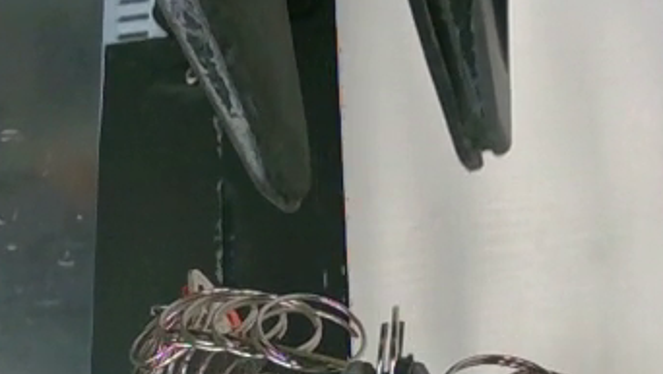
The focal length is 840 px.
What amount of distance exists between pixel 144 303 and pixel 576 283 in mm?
210

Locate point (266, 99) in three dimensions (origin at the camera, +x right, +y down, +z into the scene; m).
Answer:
(-0.011, -0.015, 0.156)

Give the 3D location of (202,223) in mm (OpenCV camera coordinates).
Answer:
(-64, 20, 427)

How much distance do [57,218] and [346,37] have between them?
17.6cm

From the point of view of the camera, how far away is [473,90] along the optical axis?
0.124 metres

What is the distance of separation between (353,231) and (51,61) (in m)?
0.197

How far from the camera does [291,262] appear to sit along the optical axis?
412 mm

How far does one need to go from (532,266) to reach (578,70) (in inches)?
4.17

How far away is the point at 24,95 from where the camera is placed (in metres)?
0.472

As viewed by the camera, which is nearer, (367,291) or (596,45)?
(367,291)

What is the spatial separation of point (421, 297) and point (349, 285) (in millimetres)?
35

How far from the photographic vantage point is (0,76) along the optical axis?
0.479m

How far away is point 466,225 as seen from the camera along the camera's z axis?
40.3 cm

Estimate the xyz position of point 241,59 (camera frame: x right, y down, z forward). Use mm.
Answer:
(-15, -22, 150)

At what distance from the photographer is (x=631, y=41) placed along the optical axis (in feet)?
1.393

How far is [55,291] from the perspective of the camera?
428 mm

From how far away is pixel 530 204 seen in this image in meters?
0.402

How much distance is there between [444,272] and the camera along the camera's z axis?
39.7 cm

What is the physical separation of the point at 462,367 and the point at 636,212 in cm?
11.3
